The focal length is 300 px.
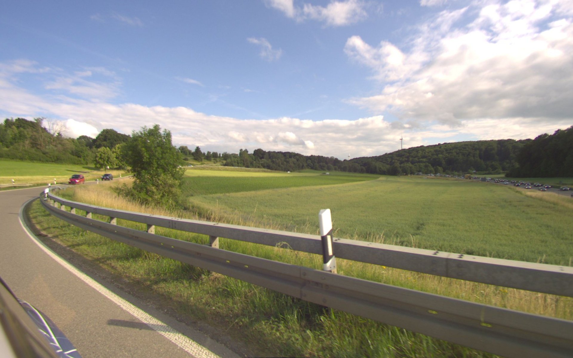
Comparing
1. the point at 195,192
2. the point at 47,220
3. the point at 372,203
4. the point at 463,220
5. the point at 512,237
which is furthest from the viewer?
the point at 195,192

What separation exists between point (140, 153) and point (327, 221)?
78.0 feet

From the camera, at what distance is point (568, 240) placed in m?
27.7

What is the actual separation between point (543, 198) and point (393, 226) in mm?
54023

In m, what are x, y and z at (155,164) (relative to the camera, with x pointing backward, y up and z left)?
(-24.52, 1.06, 10.45)

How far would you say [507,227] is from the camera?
3540 cm

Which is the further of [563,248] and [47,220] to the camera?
[563,248]

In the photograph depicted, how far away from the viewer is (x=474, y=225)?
1487 inches

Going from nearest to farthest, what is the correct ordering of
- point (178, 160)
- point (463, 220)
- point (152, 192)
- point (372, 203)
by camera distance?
point (152, 192) → point (178, 160) → point (463, 220) → point (372, 203)

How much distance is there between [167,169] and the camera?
25178 mm

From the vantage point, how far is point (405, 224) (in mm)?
38184

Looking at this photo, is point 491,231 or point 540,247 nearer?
point 540,247

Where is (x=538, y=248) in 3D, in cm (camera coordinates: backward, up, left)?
(-2411, -560, -2074)

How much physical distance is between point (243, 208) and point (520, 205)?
5347cm

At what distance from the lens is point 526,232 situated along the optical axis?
3141 cm

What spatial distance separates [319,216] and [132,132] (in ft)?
91.6

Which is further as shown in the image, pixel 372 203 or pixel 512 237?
pixel 372 203

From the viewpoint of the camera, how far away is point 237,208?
46580 mm

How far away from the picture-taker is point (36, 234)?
8683 mm

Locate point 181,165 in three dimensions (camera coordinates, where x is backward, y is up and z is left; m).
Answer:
(-26.61, 1.11, 8.99)

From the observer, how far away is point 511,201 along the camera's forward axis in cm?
6402

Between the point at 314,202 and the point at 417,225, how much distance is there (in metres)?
26.8

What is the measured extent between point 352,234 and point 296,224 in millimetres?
8111
